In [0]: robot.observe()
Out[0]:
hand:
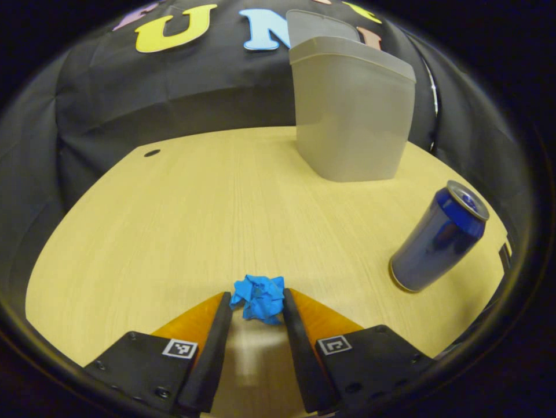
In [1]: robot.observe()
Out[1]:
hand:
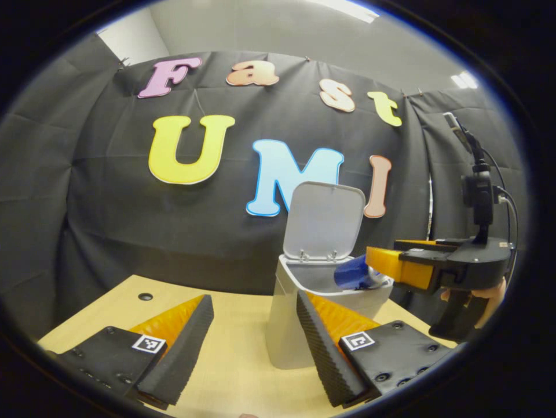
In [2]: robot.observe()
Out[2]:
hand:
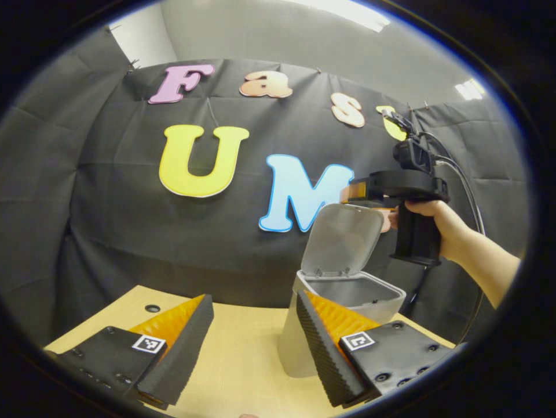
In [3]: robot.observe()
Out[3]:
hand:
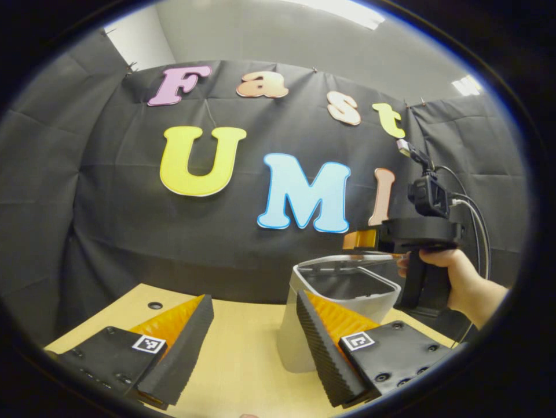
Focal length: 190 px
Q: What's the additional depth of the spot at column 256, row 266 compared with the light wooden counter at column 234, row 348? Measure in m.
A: Approximately 0.328 meters.
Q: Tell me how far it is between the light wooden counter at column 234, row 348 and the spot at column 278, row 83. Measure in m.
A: Approximately 1.275 meters.
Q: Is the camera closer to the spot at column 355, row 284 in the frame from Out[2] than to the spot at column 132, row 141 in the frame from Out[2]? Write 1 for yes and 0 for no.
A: 1
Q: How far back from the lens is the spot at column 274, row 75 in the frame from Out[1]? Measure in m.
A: Approximately 0.702 meters.
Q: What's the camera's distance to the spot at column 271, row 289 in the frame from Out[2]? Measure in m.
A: Approximately 0.701 meters.
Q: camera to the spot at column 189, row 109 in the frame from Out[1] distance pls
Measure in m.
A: Approximately 0.634 meters.
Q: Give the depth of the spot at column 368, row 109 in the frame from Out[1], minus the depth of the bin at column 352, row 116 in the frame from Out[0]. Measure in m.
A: 0.510 meters.
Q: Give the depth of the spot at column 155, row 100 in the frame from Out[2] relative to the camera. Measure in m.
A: Approximately 0.625 meters.
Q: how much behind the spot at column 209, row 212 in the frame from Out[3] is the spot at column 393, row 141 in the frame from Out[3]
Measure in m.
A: Approximately 0.146 meters.
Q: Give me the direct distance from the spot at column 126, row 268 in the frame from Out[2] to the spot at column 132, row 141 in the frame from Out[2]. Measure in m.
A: Approximately 0.666 meters.
